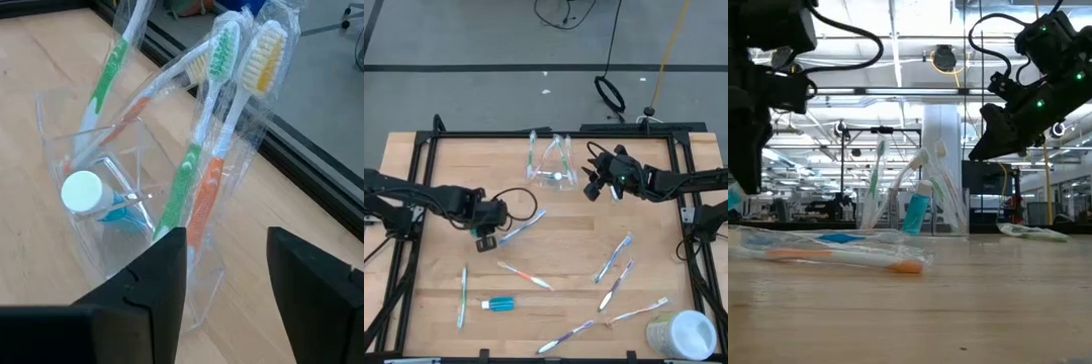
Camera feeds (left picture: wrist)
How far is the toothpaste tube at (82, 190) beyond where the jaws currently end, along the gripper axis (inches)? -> 2.5 in
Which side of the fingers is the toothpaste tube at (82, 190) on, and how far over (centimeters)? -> 7.0 cm to the left
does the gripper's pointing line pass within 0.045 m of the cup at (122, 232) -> no
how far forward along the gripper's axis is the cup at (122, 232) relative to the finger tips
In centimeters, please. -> 13.4 cm
